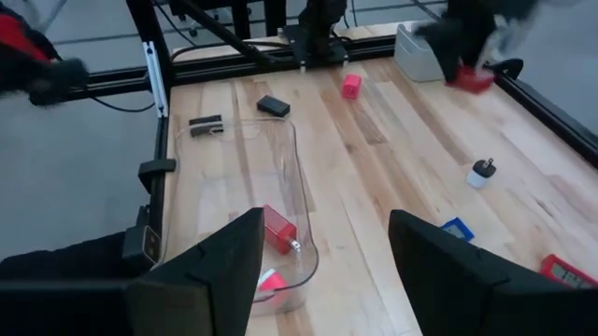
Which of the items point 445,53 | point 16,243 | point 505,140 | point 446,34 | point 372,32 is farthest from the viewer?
point 16,243

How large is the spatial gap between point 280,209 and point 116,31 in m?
3.17

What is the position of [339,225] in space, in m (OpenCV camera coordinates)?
(0.061, 0.082, 0.451)

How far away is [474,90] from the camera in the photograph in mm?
461

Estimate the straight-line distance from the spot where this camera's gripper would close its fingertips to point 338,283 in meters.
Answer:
0.32

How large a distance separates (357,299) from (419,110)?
420 millimetres

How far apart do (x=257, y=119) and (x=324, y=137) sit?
14.3cm

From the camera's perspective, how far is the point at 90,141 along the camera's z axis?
1870mm

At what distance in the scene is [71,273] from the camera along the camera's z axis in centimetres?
56.5

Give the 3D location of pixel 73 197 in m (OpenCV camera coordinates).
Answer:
(-1.189, 0.144, 1.585)

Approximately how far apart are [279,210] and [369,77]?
1.377ft

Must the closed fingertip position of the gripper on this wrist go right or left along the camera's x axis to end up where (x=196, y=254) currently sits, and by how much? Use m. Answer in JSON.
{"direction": "left", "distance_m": 0.034}

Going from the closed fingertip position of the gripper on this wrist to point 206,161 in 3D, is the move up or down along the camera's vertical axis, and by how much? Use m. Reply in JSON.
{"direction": "up", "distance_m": 0.033}

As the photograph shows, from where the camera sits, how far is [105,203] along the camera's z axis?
156.0 centimetres

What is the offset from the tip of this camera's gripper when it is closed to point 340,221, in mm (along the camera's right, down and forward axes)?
(53, 59, 347)

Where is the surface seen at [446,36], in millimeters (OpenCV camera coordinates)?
(193, -175, 393)

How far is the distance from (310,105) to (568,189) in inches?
18.75

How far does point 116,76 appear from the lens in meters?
0.70

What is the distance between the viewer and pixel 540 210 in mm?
465

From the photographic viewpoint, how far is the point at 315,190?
49.5 centimetres

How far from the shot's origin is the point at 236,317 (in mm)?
76

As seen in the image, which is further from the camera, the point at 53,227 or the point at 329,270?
the point at 53,227

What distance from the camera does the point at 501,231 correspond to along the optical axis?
1.448ft

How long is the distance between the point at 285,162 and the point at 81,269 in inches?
17.36

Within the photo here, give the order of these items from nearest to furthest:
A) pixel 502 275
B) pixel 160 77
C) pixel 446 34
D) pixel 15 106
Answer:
pixel 502 275 < pixel 446 34 < pixel 160 77 < pixel 15 106

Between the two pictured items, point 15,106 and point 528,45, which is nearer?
point 15,106
